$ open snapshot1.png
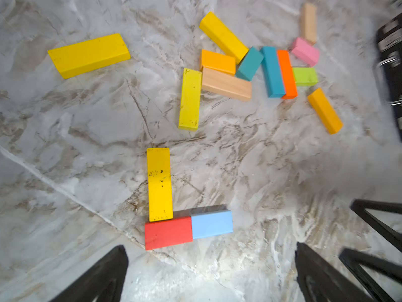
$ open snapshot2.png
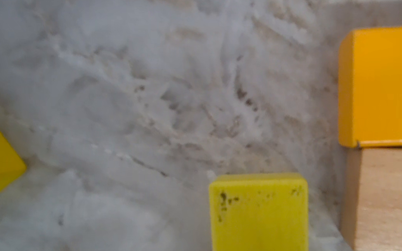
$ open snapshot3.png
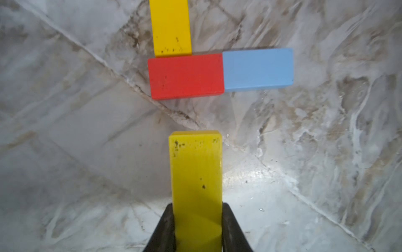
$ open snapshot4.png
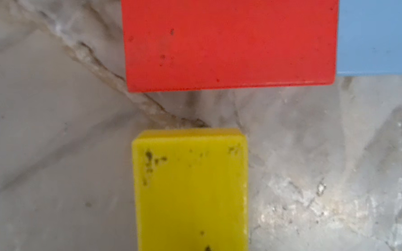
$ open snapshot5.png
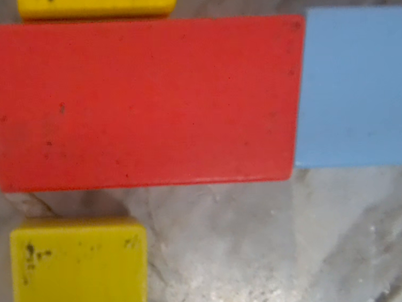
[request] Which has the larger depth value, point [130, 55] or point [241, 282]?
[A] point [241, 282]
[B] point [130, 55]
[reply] [A] point [241, 282]
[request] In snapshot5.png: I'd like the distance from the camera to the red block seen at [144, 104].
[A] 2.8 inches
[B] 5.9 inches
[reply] [A] 2.8 inches
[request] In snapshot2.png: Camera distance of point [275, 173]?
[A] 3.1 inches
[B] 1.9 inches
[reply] [A] 3.1 inches
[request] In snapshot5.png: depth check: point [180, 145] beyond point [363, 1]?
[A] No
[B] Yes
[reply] [A] No
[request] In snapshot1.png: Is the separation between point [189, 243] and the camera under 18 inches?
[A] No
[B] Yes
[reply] [B] Yes
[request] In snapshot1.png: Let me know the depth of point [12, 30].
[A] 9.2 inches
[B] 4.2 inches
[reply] [A] 9.2 inches
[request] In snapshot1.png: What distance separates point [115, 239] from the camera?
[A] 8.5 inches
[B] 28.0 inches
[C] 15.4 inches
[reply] [A] 8.5 inches
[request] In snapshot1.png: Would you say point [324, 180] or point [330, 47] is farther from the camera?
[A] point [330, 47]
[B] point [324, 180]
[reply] [A] point [330, 47]
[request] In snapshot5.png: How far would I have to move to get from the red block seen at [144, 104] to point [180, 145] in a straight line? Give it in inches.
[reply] 0.4 inches.
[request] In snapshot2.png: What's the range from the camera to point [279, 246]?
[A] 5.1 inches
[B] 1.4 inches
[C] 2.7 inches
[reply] [C] 2.7 inches
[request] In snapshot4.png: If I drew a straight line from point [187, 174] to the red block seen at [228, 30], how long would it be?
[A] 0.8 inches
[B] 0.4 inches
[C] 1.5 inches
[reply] [C] 1.5 inches
